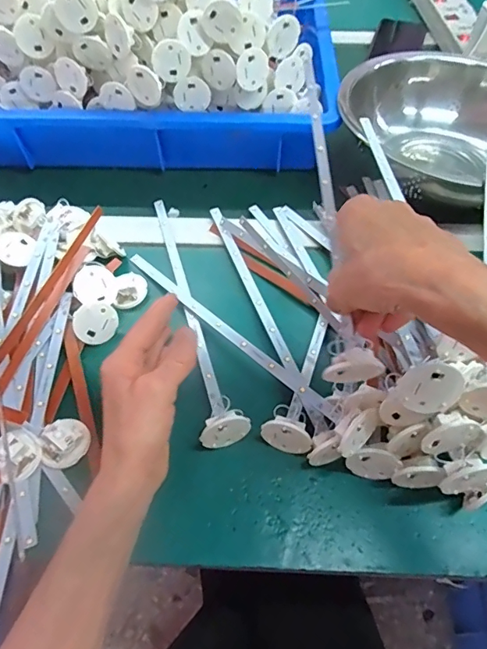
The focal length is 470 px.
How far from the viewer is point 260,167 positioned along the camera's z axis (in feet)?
1.841

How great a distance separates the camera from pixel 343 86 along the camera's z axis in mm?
526

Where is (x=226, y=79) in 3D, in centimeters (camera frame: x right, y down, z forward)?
(-1.8, -26.2, 49.8)

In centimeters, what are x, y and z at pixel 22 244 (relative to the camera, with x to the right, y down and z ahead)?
(-21.4, -7.7, 45.1)

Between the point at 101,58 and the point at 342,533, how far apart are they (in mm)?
507

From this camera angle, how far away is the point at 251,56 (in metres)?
0.474

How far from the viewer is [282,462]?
36.1 cm

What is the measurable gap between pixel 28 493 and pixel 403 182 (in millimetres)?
438

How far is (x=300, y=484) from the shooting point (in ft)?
1.156

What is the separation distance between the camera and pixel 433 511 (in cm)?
34.1

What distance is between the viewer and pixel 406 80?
546mm

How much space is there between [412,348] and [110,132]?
40.0cm

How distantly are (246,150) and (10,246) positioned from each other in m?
0.276

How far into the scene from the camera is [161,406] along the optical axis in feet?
0.985

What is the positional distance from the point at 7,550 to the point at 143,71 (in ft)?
1.431

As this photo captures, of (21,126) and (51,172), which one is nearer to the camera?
(21,126)

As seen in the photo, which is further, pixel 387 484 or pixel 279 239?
pixel 279 239

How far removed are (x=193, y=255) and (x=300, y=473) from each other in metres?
0.243

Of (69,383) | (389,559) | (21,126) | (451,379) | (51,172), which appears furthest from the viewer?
(51,172)

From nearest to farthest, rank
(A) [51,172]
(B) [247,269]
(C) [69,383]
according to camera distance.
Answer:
(C) [69,383]
(B) [247,269]
(A) [51,172]

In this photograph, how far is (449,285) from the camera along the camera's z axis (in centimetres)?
20.6

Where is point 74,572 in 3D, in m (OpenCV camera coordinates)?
(-0.100, 0.146, 0.276)

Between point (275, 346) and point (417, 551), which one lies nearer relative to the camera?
point (417, 551)
